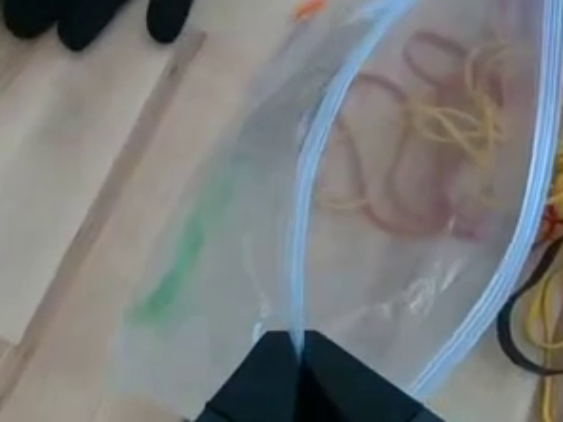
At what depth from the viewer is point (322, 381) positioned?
8.2 centimetres

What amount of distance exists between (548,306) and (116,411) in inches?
7.98

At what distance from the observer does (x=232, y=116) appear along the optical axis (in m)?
0.299

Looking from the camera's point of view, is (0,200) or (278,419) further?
(0,200)

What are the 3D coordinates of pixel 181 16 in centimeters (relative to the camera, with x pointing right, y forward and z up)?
(-4.9, 30.3, 9.4)

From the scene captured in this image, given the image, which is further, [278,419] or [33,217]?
[33,217]

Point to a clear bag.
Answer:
(427,194)

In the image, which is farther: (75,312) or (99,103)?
(99,103)

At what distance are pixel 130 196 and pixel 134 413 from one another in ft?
0.318

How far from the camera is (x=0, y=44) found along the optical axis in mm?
292

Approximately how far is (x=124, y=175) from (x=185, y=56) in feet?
0.222

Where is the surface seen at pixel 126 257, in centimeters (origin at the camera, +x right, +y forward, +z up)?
(-7.0, 27.3, -2.1)

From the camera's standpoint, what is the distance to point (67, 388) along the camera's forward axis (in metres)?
0.254

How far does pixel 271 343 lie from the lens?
96mm

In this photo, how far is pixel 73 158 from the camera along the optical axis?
0.926 ft

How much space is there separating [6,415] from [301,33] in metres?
0.226

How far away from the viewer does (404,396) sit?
0.077 m

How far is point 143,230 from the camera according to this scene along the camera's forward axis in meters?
0.278
